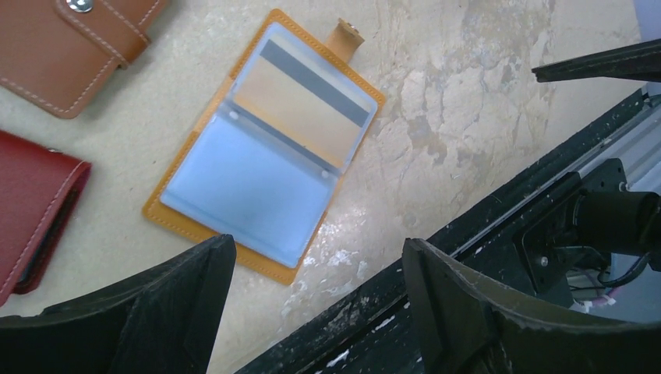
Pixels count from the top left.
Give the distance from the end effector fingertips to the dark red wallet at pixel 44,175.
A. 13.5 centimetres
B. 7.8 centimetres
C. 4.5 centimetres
A
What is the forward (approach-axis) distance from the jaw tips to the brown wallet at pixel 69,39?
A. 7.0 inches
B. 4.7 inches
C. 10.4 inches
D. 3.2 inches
D
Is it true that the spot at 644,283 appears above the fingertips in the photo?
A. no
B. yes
A
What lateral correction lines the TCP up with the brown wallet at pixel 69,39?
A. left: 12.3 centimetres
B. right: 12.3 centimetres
A
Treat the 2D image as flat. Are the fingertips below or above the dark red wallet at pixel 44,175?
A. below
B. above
A
